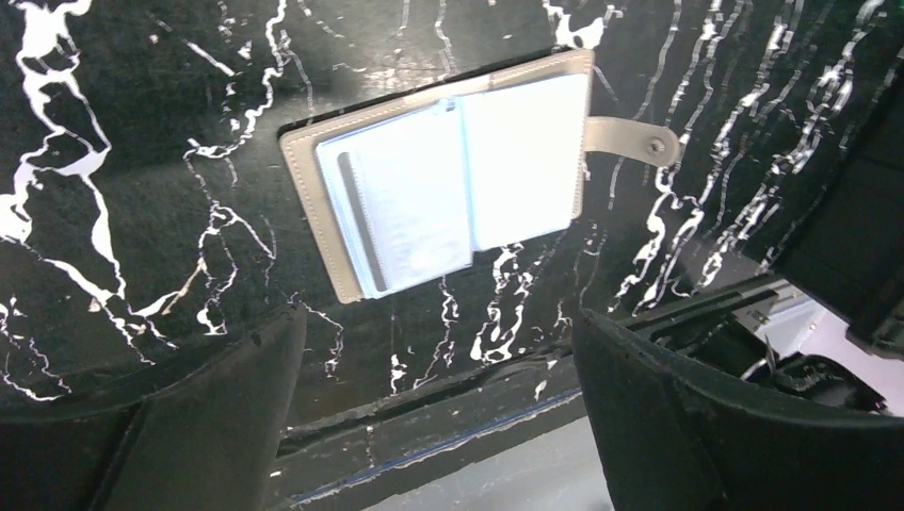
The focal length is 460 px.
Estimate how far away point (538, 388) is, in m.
0.436
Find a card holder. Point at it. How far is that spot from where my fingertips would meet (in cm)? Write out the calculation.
Where the fingertips would meet: at (436, 315), depth ≈ 14.9 cm
Card holder: at (437, 176), depth ≈ 22.7 cm
Ahead = object depth − fingertip depth = 22.7 − 14.9 = 7.8 cm
Right of the fingertips ≈ -0.1 cm
Down from the fingertips ≈ -5.9 cm
Straight-line distance = √(ahead² + right² + down²) = √(7.8² + (-0.1)² + (-5.9)²) = 9.8 cm
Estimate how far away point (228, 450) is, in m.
0.098
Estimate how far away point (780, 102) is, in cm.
33.5
